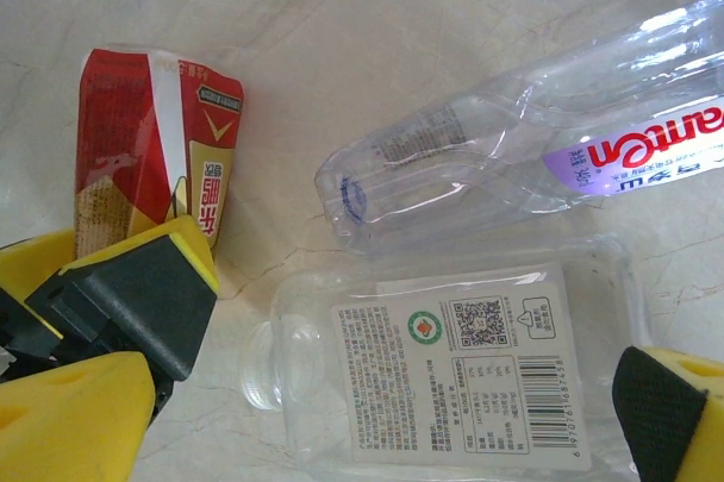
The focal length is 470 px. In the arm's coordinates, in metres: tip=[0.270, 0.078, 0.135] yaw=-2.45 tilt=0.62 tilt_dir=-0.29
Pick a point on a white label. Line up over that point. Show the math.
White label: pixel (465, 363)
Where the gripper would land: (462, 308)
Error right in the picture: about 0.000 m
Error up in the picture: about -0.019 m
Picture right, in the arm's axes = (cos(yaw), sin(yaw)) = (cos(-2.45), sin(-2.45)) = (-0.770, -0.638)
Picture up, in the arm's axes = (-sin(yaw), cos(yaw)) = (0.638, -0.770)
Move = error right * picture right + error up * picture up = 0.000 * (-0.770, -0.638) + (-0.019) * (0.638, -0.770) = (-0.012, 0.015) m
New position = tip + move = (0.270, 0.078) + (-0.012, 0.015) = (0.258, 0.093) m
Distance to move = sqrt((-0.012)^2 + 0.015^2) = 0.019 m
Lined up to begin with (within 0.02 m)? 0.019 < 0.02, so yes
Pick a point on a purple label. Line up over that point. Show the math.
Purple label: pixel (560, 149)
Where the gripper would land: (462, 308)
Error right in the picture: about 0.033 m
Error up in the picture: about 0.053 m
Picture right, in the arm's axes = (cos(yaw), sin(yaw)) = (cos(-2.45), sin(-2.45)) = (-0.770, -0.638)
Picture up, in the arm's axes = (-sin(yaw), cos(yaw)) = (0.638, -0.770)
Move = error right * picture right + error up * picture up = 0.033 * (-0.770, -0.638) + 0.053 * (0.638, -0.770) = (0.008, -0.062) m
New position = tip + move = (0.270, 0.078) + (0.008, -0.062) = (0.278, 0.016) m
Distance to move = sqrt(0.008^2 + (-0.062)^2) = 0.063 m
Lined up to begin with (within 0.02 m)? 0.063 >= 0.02, so no
